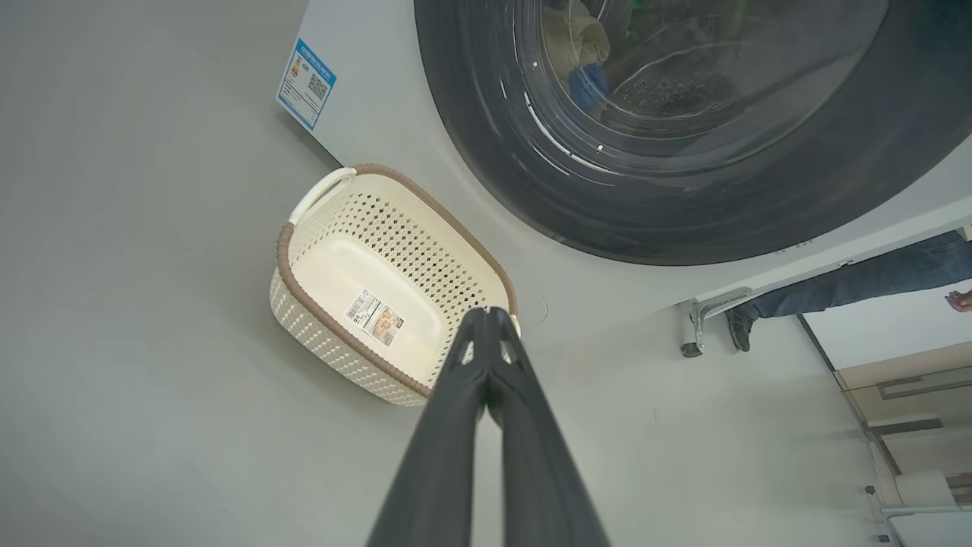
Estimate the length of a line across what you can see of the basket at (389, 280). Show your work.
Physical size ≈ 24.7 cm
Edge pixels: (319, 358), (449, 215)
Size in pixels = sqrt((449 - 319)^2 + (358 - 215)^2) = 193 px
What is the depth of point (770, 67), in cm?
33.6
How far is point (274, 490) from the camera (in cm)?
38.9
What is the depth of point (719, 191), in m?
0.38
